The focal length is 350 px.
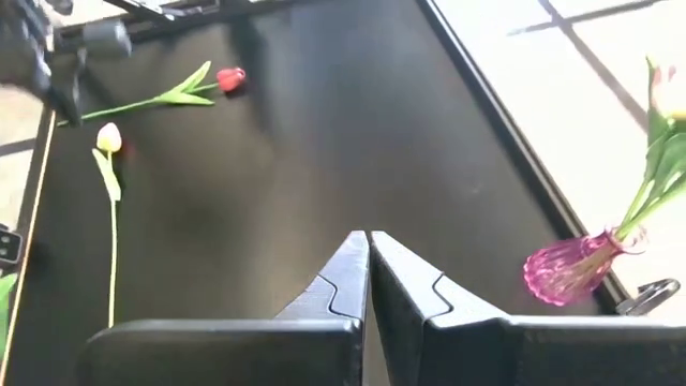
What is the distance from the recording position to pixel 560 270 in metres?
0.362

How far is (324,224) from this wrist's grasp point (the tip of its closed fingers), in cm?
37.0

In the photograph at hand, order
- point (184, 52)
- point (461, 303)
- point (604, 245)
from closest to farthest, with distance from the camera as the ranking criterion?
point (461, 303) → point (604, 245) → point (184, 52)

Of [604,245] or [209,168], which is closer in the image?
[604,245]

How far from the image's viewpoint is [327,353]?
3.4 cm

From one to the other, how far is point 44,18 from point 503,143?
1.907 feet

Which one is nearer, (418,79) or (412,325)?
(412,325)

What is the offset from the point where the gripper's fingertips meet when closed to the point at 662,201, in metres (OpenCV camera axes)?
(0.231, -0.010, 0.149)

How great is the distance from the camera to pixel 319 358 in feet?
0.113

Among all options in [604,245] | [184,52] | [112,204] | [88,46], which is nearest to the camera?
[604,245]

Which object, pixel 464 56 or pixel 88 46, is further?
pixel 464 56

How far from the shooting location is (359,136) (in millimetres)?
542

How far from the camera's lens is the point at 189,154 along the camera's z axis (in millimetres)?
553

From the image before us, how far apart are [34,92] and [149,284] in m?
0.258

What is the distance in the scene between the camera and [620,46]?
5.276 feet

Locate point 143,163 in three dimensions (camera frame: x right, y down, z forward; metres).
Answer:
(-0.315, -0.043, 0.552)

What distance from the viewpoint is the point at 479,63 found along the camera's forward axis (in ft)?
1.870

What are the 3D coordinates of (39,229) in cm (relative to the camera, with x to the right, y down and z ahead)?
(-44.7, 5.9, 51.1)

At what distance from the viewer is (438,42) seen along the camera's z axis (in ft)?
2.053

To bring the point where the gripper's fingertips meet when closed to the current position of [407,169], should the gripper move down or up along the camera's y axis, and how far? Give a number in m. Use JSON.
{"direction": "up", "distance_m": 0.048}

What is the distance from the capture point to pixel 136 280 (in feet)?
1.511

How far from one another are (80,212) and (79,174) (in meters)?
0.075

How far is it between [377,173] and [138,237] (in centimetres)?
35.3

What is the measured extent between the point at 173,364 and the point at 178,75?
70.9 centimetres

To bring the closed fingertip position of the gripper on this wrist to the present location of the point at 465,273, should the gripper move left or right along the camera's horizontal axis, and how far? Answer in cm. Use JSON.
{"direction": "right", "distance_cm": 14.3}

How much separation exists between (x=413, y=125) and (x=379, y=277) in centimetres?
48.3

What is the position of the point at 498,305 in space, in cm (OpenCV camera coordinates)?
(18.6, 13.5, 40.8)
